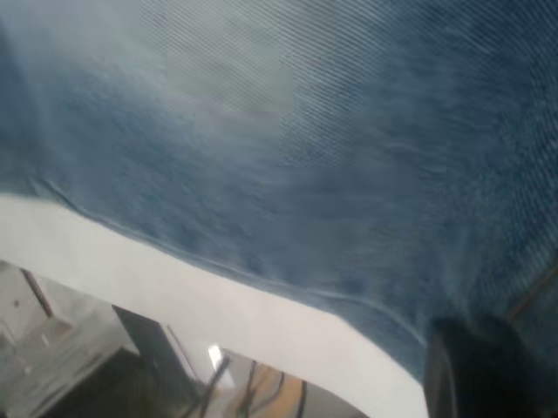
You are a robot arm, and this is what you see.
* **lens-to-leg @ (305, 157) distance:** 13.0 cm
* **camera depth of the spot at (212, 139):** 14.7 cm
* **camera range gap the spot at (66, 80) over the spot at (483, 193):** 6.3 cm
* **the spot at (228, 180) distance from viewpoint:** 15.0 cm
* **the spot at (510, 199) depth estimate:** 10.7 cm
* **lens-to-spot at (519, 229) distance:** 10.8 cm
